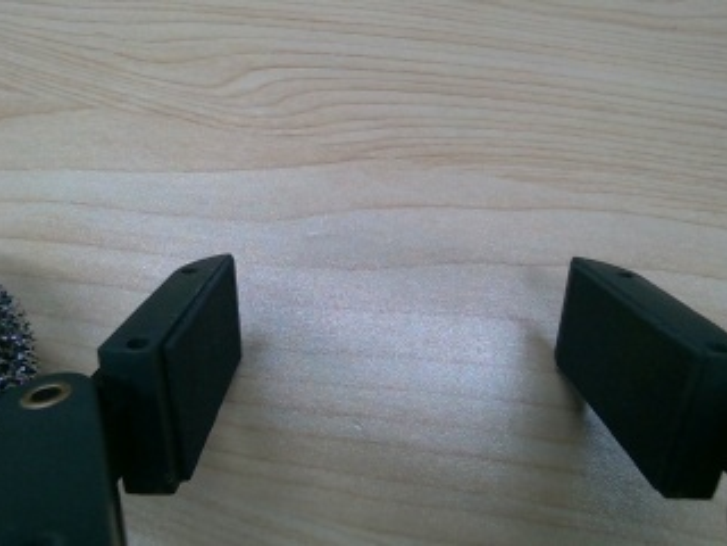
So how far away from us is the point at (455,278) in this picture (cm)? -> 11.8
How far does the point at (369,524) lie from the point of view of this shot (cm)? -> 9.3
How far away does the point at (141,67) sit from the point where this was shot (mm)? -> 147
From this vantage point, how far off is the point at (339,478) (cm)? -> 9.7
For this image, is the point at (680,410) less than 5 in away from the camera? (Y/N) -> Y.
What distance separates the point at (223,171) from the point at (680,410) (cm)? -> 11.1
